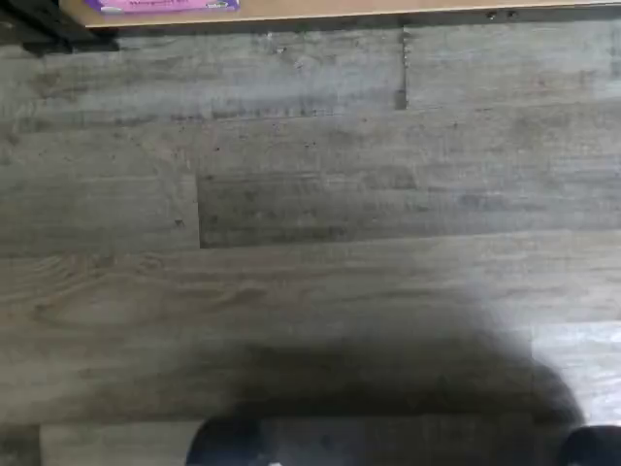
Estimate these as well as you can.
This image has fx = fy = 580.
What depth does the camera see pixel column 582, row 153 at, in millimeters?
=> Roughly 644 mm
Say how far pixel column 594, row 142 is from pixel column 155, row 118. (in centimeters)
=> Roughly 48.9 cm
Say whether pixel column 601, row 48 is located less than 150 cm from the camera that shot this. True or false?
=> True
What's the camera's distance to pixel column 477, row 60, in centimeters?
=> Roughly 64.8 cm
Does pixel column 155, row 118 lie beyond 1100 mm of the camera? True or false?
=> False
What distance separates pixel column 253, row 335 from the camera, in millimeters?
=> Roughly 670 mm
